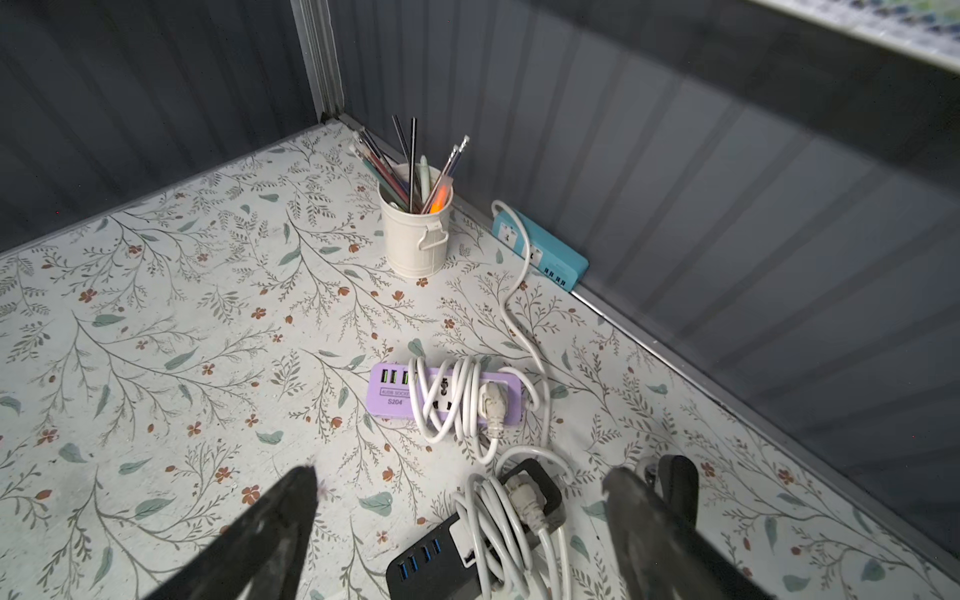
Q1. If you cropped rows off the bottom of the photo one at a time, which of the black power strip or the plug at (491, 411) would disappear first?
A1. the black power strip

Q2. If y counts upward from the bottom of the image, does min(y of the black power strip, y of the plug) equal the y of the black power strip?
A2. yes

